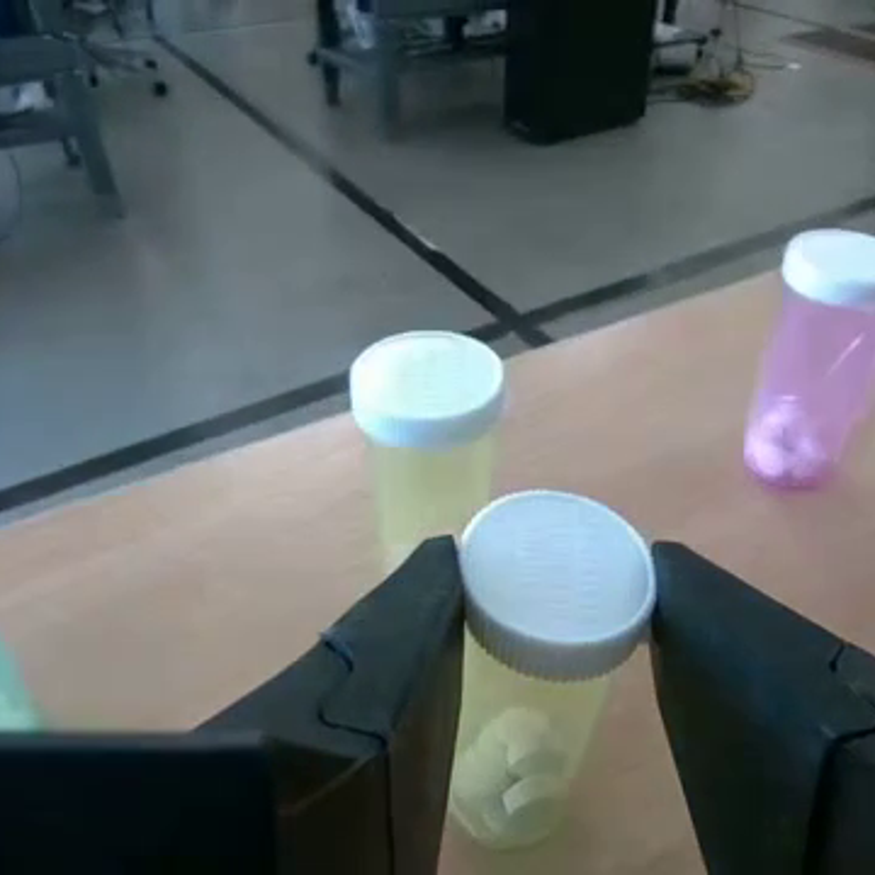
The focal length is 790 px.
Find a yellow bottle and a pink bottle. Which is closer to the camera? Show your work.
Yellow bottle: pixel (540, 669), depth ≈ 9.8 cm
Pink bottle: pixel (820, 360), depth ≈ 18.2 cm
Compare the depths: 9.8 < 18.2
Closer: yellow bottle
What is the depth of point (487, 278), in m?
2.250
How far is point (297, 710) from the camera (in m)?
0.061
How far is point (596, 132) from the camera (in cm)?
329.6
